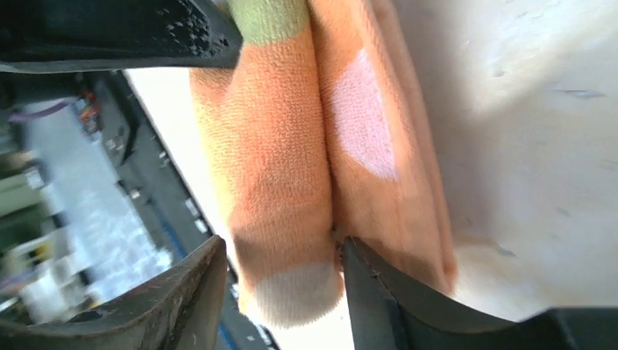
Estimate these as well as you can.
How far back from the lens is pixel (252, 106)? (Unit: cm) 13 cm
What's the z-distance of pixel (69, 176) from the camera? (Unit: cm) 54 cm
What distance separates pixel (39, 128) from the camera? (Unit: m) 0.58 m
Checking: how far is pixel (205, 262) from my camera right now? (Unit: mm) 112 mm
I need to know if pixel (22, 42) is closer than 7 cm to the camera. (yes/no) No
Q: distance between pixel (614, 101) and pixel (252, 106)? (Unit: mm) 101 mm
